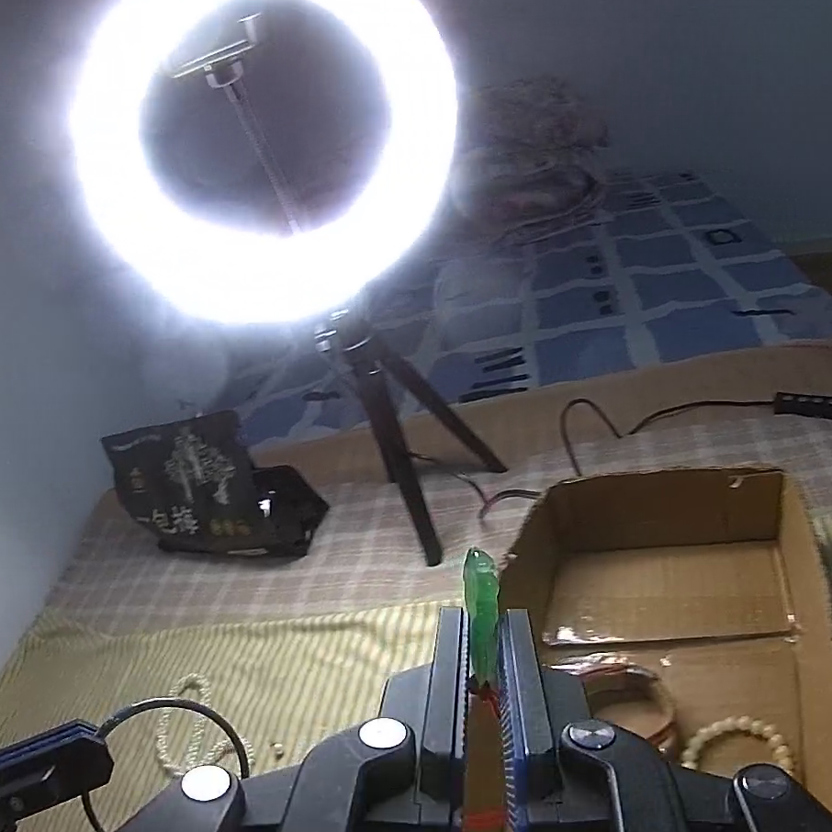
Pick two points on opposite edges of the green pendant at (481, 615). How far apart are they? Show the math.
Physical size ≈ 3.2 cm
Edges: (479, 549), (485, 688)
Apparent size = √((485 − 479)² + (688 − 549)²) = 139 px
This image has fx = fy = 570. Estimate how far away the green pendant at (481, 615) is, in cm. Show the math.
Depth = focal length × physical size / apparent size = 570 × 3.2 / 139 = 13.1 cm
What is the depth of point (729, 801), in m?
0.065
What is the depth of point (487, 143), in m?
0.922
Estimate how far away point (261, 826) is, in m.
0.062
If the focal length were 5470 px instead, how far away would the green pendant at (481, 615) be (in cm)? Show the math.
Depth = focal length × physical size / apparent size = 5470 × 3.2 / 139 = 125.9 cm
